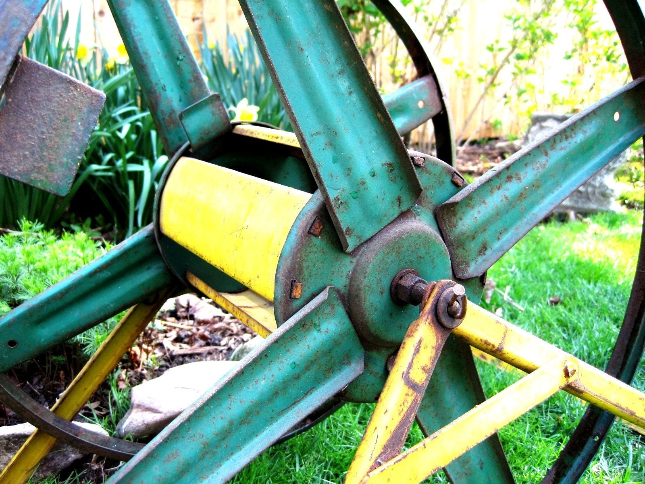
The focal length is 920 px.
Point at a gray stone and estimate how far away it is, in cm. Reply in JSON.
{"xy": [168, 397], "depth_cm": 123.4}
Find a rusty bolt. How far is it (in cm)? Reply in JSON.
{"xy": [451, 306], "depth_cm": 86.4}
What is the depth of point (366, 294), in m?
0.889
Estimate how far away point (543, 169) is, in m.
0.986
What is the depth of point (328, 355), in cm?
89.1
